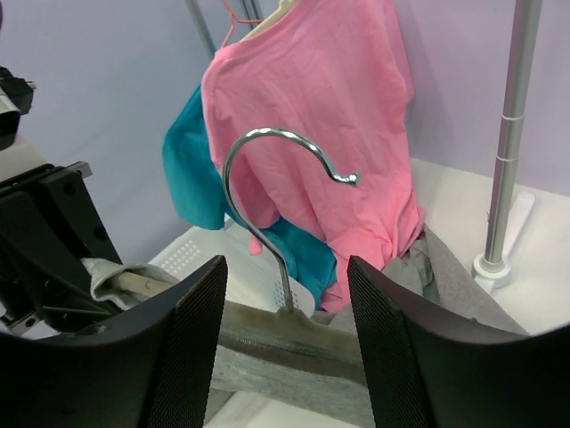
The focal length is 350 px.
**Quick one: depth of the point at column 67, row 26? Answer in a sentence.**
The z-distance from the camera to the point at column 67, row 26 is 59.3 cm.

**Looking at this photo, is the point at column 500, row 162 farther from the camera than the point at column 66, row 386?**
Yes

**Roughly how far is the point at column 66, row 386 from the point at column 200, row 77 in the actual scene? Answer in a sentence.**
Measured in 3D, the distance from the point at column 66, row 386 to the point at column 200, row 77 is 85.0 cm.

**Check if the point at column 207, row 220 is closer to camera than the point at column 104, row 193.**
Yes

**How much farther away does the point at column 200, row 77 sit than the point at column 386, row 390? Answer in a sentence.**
The point at column 200, row 77 sits deeper in the scene than the point at column 386, row 390, by 71.4 cm.

